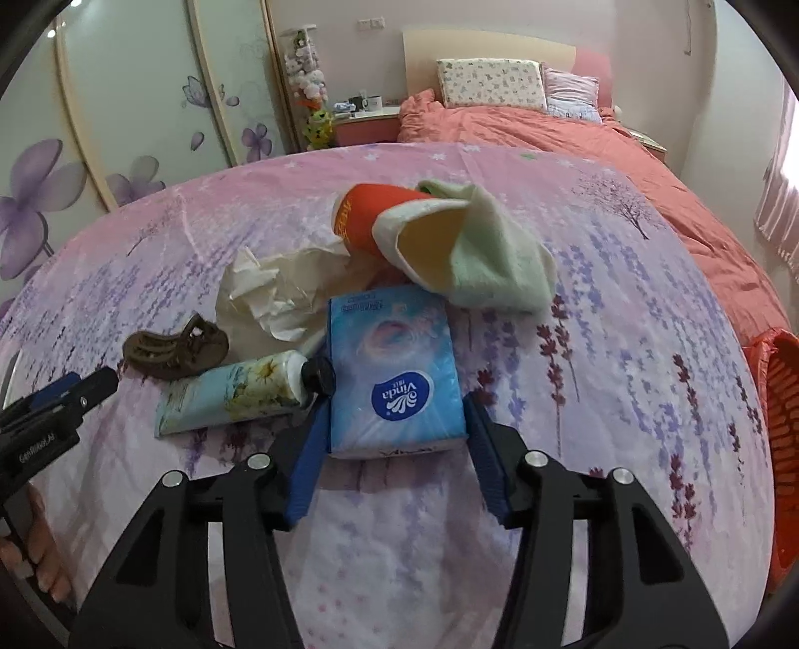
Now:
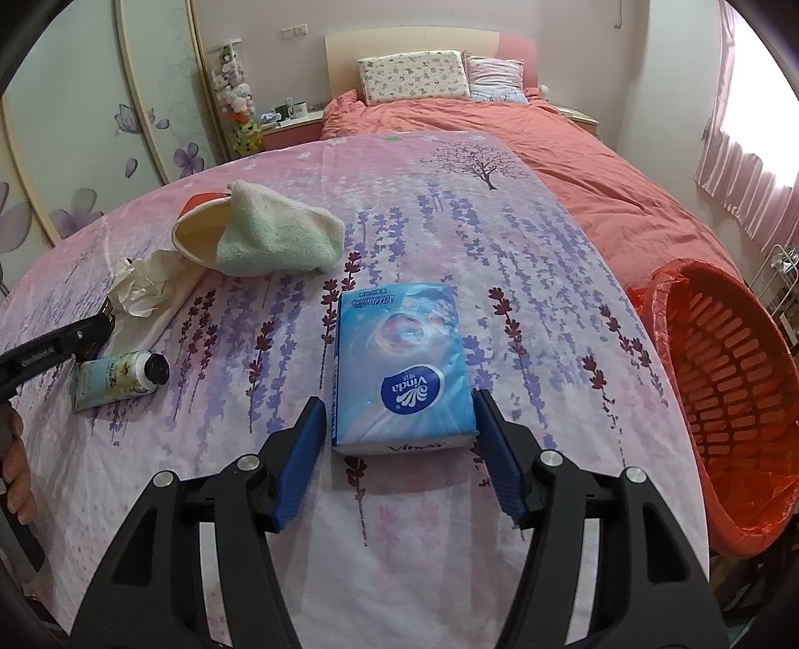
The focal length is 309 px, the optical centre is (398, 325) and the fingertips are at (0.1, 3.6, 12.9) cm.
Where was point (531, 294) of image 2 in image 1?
[698, 364]
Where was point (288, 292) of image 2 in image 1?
[495, 332]
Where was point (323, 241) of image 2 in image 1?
[545, 279]
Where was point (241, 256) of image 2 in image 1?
[487, 284]
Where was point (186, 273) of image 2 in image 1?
[345, 283]
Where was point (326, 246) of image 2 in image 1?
[547, 286]
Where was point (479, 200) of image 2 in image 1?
[641, 251]
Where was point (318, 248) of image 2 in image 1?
[544, 292]
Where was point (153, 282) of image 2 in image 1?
[306, 293]
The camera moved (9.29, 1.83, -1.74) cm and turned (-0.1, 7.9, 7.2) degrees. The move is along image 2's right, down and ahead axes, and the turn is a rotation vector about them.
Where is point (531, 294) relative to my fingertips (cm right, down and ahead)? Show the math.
Same point in image 1: (698, 364)
Lens distortion: too large to triangulate
Estimated depth ~ 16.0 cm
Right of the camera ~ 7.4 cm
Down from the camera ~ -1.7 cm
Offset = (right, down, depth) - fingertips = (7.4, -1.7, 16.0) - (0.1, 3.6, 12.9) = (7.3, -5.3, 3.1) cm
Would the fingertips close on that exact spot? no
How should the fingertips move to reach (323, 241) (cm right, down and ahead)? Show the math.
Same point in image 1: (545, 279)
Lens distortion: too large to triangulate
Estimated depth ~ 16.7 cm
Right of the camera ~ -4.3 cm
Down from the camera ~ -4.8 cm
Offset = (right, down, depth) - fingertips = (-4.3, -4.8, 16.7) - (0.1, 3.6, 12.9) = (-4.4, -8.4, 3.8) cm
Would the fingertips close on that exact spot? no
